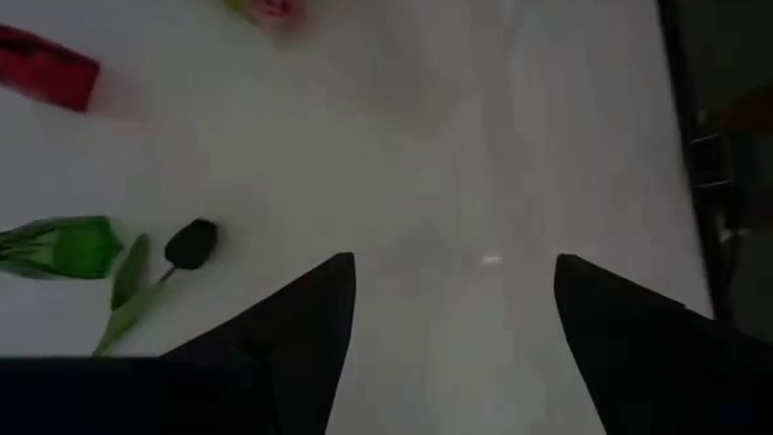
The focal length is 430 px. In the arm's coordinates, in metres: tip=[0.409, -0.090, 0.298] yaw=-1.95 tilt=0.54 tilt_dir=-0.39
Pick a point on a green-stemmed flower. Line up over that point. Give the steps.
Green-stemmed flower: pixel (68, 246)
Going straight down, the gripper lands at: (432, 282)
Gap right in the image ≈ -0.311 m
Gap up in the image ≈ 0.029 m
Image right, in the arm's axes = (cos(yaw), sin(yaw)) = (cos(-1.95), sin(-1.95)) = (-0.370, -0.929)
Image up, in the arm's axes = (-sin(yaw), cos(yaw)) = (0.929, -0.370)
Move = gap right · image right + gap up · image up = -0.311 · (-0.370, -0.929) + 0.029 · (0.929, -0.370) = (0.142, 0.278) m
Target = tip + move = (0.409, -0.090) + (0.142, 0.278) = (0.551, 0.188) m
Distance to move = √(0.142² + 0.278²) = 0.312 m
Lined up to begin with (within 0.02 m)? 0.312 ≥ 0.02, so no
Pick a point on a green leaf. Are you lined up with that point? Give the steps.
Green leaf: pixel (135, 308)
Going straight down, the gripper lands at: (432, 282)
Gap right in the image ≈ -0.271 m
Gap up in the image ≈ -0.024 m
Image right, in the arm's axes = (cos(yaw), sin(yaw)) = (cos(-1.95), sin(-1.95)) = (-0.370, -0.929)
Image up, in the arm's axes = (-sin(yaw), cos(yaw)) = (0.929, -0.370)
Move = gap right · image right + gap up · image up = -0.271 · (-0.370, -0.929) + (-0.024) · (0.929, -0.370) = (0.078, 0.261) m
Target = tip + move = (0.409, -0.090) + (0.078, 0.261) = (0.487, 0.171) m
Distance to move = √(0.078² + 0.261²) = 0.272 m
Lined up (within 0.02 m)? 0.272 ≥ 0.02, so no
